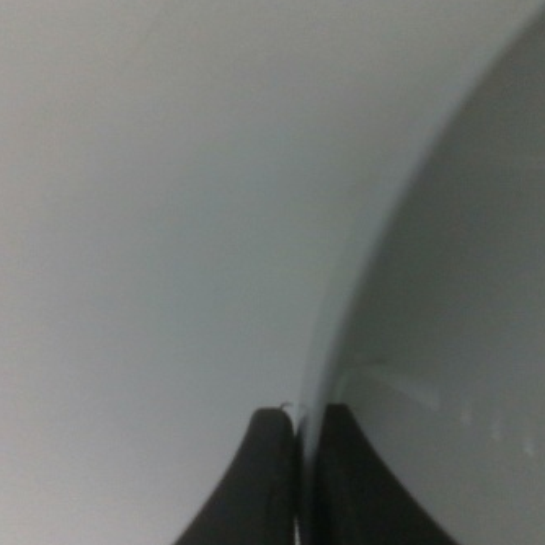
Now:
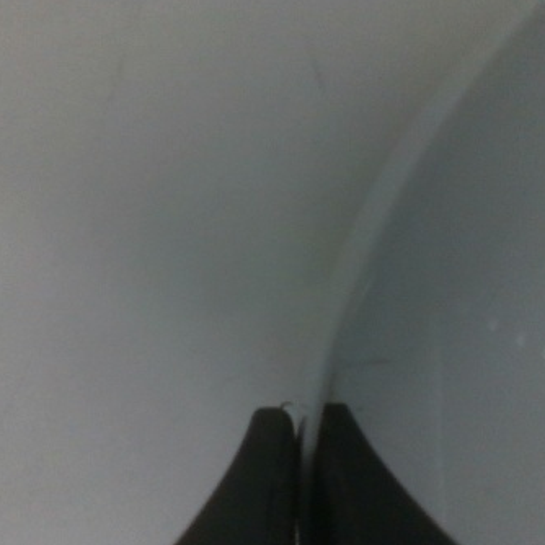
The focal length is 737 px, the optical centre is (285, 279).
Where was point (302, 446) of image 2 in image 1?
on the gripper
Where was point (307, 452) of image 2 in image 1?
on the gripper
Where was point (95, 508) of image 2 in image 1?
out of view
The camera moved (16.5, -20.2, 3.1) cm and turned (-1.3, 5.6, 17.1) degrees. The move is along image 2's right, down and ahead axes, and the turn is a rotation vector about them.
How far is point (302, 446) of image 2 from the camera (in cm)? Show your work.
Same point in image 1: it moves with the camera, so can't triangulate
Depth ≈ 11.4 cm
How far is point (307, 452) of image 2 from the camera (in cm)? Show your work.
Same point in image 1: it moves with the camera, so can't triangulate
Depth ≈ 11.3 cm
